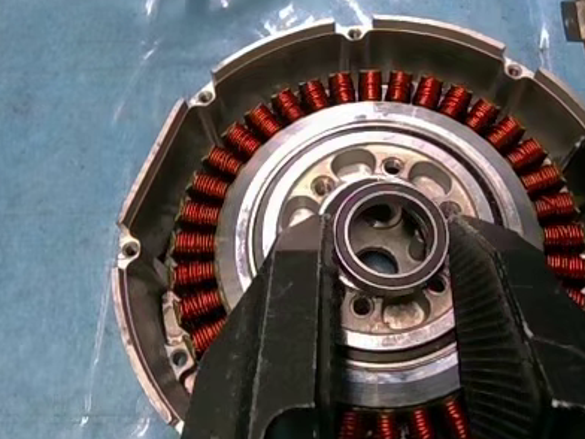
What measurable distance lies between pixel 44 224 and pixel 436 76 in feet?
0.32

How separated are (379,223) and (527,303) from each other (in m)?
0.04

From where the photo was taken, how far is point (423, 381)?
3.79 inches

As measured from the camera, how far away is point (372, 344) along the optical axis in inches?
3.86

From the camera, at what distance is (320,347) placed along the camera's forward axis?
6.7 cm

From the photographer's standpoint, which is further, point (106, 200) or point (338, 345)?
point (106, 200)

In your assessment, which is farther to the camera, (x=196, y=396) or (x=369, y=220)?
(x=369, y=220)

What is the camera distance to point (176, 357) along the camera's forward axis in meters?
0.11

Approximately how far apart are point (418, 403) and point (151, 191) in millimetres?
60

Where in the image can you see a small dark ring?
(387, 233)

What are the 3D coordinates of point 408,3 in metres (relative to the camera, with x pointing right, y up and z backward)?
(0.032, 0.060, -0.159)

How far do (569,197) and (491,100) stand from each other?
1.02 inches

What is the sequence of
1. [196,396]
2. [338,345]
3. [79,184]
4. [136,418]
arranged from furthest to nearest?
[79,184]
[136,418]
[338,345]
[196,396]

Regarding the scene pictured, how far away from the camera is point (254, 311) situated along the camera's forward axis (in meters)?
0.07

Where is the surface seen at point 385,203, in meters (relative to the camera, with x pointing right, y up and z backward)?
(0.017, 0.003, -0.107)

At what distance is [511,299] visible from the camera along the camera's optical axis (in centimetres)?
7.1

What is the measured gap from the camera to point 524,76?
0.375ft

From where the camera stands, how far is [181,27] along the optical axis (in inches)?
6.38
